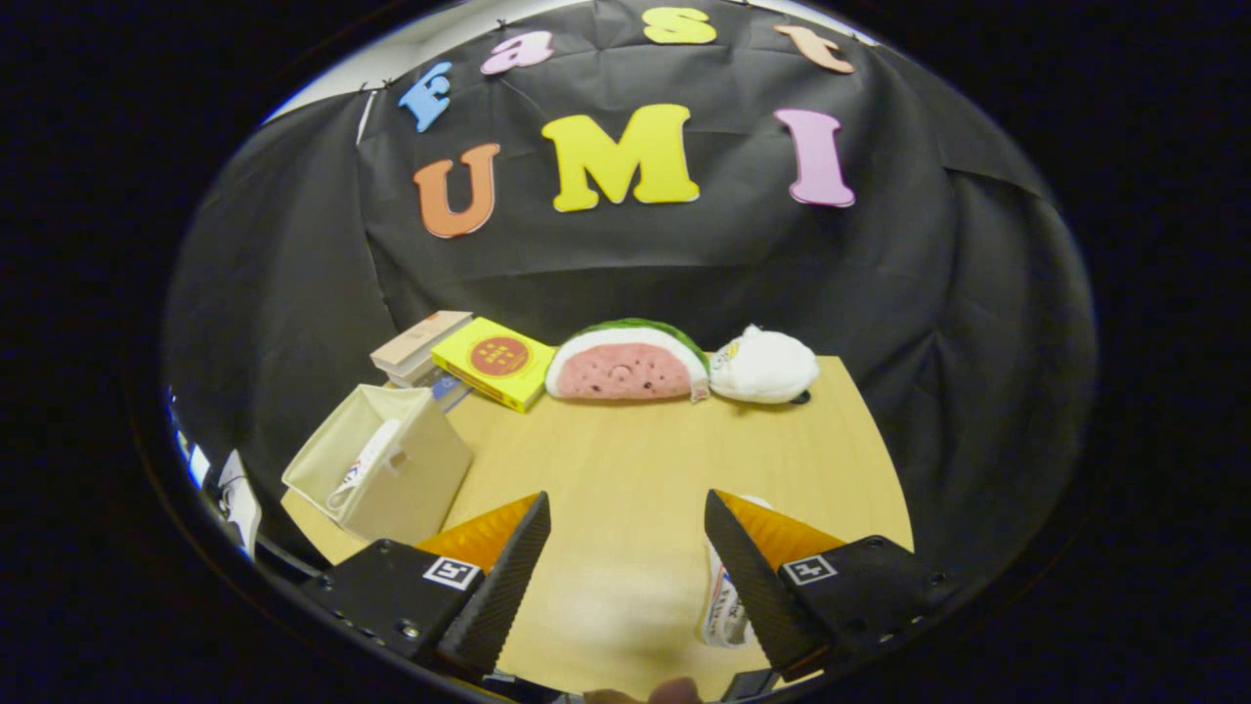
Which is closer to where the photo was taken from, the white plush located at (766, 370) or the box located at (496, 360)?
white plush

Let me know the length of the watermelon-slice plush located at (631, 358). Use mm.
273

